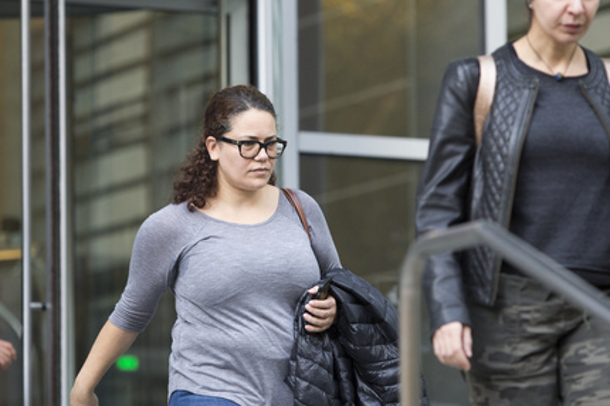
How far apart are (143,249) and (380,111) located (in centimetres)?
661

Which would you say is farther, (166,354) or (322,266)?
(166,354)

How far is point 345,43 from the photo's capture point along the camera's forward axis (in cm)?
1486

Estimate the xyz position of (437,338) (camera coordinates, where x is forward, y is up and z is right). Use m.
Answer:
(7.00, -0.32, 0.31)

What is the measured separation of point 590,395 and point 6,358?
5.24 m

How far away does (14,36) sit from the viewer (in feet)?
42.4

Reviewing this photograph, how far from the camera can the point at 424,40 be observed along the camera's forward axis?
598 inches

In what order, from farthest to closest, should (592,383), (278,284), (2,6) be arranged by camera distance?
1. (2,6)
2. (278,284)
3. (592,383)

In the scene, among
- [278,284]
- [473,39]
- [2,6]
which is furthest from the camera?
[473,39]

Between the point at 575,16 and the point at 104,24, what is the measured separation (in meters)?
7.53

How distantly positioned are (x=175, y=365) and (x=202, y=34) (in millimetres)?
6435

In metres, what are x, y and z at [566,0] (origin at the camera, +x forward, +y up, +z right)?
(7.17, 0.49, 0.63)

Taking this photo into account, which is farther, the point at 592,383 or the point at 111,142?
the point at 111,142

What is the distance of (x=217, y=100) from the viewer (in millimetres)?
8483

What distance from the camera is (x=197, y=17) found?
1456 centimetres

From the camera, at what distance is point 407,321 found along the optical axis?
21.1 ft

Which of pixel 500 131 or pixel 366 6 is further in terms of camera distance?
pixel 366 6

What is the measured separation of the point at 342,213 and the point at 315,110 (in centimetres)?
54

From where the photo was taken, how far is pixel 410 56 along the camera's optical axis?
15106 millimetres

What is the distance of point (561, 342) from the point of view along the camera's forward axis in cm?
713

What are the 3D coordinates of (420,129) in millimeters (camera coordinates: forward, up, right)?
(15051, 371, 587)

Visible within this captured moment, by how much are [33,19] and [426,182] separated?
5.40 m

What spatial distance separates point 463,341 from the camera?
6.96 m
